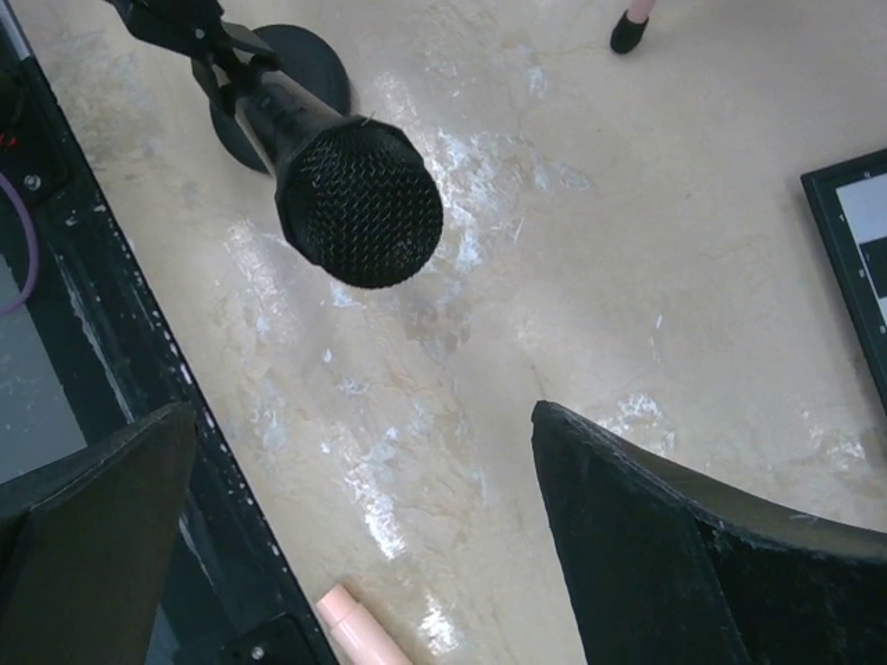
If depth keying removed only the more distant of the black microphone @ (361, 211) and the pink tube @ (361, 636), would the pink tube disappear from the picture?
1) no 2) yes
2
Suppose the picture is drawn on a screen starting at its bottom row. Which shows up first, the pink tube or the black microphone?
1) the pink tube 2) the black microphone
1
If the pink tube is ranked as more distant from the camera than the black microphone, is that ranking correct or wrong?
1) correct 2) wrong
1
